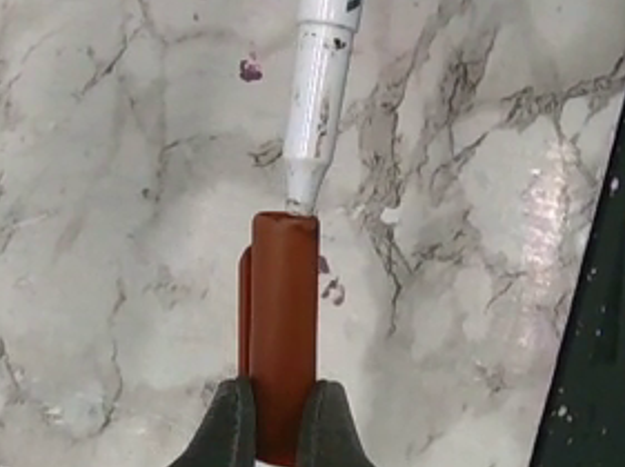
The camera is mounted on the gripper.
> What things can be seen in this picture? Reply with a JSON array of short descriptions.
["reddish-brown cap with a clip", "white pen-like object with dark marks", "two dark gripper fingers", "marble-patterned surface", "dark speckled object or edge at the right"]
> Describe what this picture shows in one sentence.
Two dark gripper fingers hold a reddish-brown cap up against the narrow end of a white pen-like object, above a marble-patterned surface.
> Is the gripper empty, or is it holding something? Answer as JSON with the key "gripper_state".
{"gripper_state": "holding something"}
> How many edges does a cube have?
Twelve edges
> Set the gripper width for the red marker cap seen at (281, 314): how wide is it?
around 1.2cm
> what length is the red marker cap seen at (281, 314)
around 3.9cm
